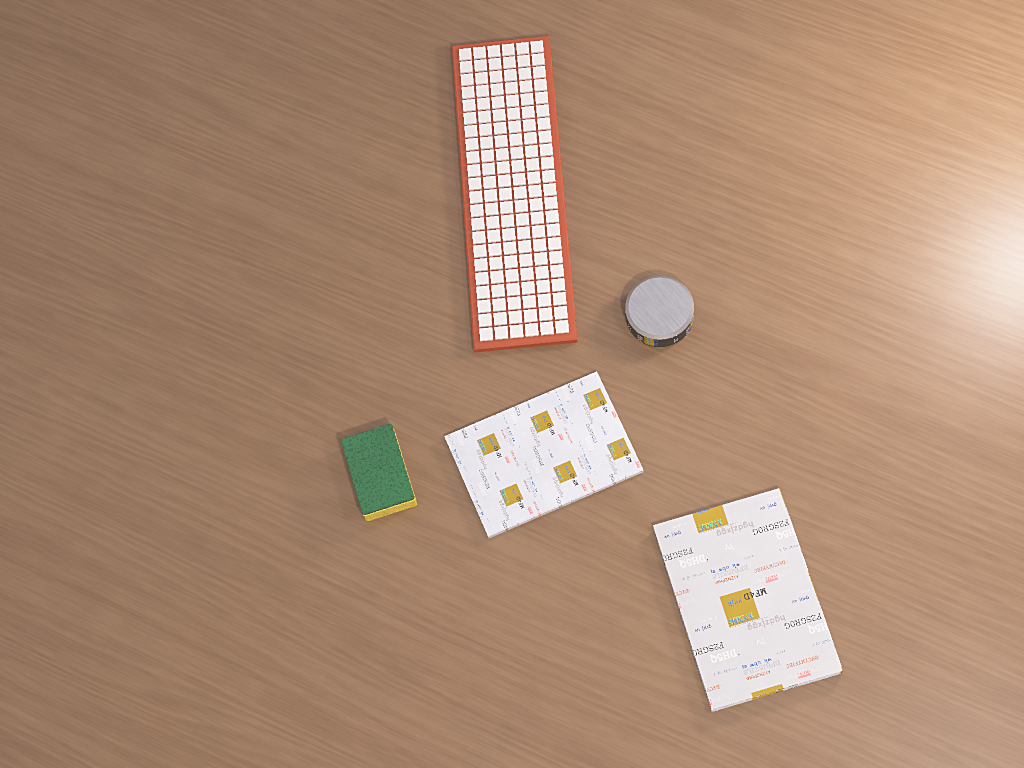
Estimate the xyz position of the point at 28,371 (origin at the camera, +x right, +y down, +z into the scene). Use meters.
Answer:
(-0.614, -0.016, 2.585)

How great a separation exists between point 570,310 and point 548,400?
0.396 ft

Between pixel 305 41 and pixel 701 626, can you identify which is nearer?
pixel 701 626

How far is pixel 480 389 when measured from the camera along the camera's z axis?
252.9cm

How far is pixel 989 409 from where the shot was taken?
8.099 feet

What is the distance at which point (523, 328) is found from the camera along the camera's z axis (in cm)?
253.8

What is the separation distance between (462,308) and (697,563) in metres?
0.446

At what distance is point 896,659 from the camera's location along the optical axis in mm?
2371

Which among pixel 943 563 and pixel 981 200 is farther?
pixel 981 200

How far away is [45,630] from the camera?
2.464 meters

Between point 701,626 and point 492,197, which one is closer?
point 701,626

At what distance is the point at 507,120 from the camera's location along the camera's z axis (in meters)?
2.641

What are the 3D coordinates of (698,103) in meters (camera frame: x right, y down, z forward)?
(0.242, -0.365, 2.644)

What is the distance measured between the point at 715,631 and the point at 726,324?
0.395m

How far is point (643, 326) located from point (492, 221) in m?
0.246

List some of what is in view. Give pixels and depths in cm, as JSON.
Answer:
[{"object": "book", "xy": [747, 600], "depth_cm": 239.4}]

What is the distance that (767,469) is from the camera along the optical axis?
246.4 centimetres

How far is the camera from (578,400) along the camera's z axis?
2504 mm
